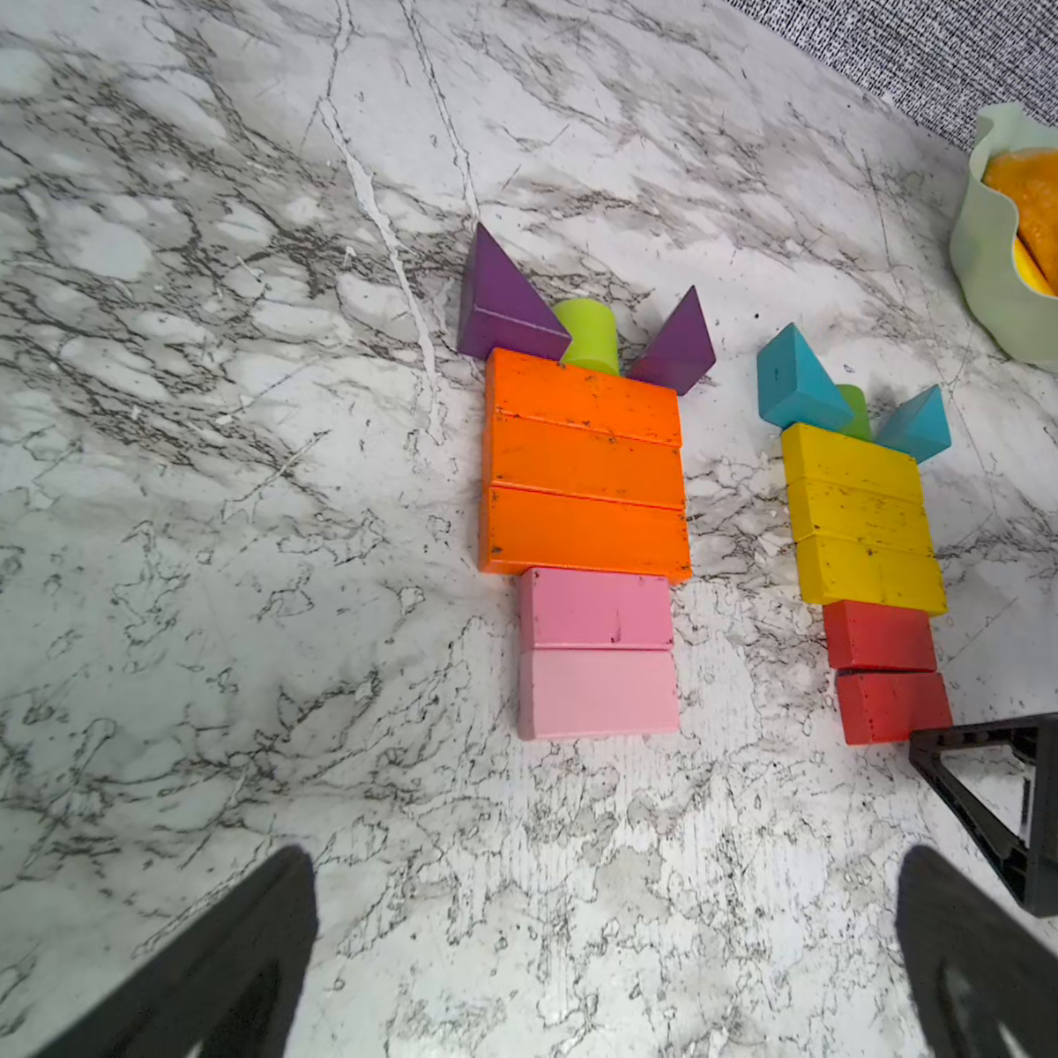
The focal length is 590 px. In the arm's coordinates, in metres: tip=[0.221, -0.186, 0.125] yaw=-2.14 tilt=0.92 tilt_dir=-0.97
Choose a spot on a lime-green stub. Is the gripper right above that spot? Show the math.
Lime-green stub: pixel (588, 335)
Going straight down, the gripper lands at: (430, 825)
Offset right in the picture ~ 0.048 m
Offset up in the picture ~ 0.185 m
Picture right, in the arm's axes = (cos(yaw), sin(yaw)) = (cos(-2.14), sin(-2.14)) = (-0.539, -0.842)
Picture up, in the arm's axes = (-sin(yaw), cos(yaw)) = (0.842, -0.539)
Move = offset right * picture right + offset up * picture up = 0.048 * (-0.539, -0.842) + 0.185 * (0.842, -0.539) = (0.130, -0.140) m
Target = tip + move = (0.221, -0.186) + (0.130, -0.140) = (0.351, -0.326) m
Distance to move = sqrt(0.130**2 + (-0.140)**2) = 0.191 m
Lined up (within 0.02 m)? 0.191 >= 0.02, so no
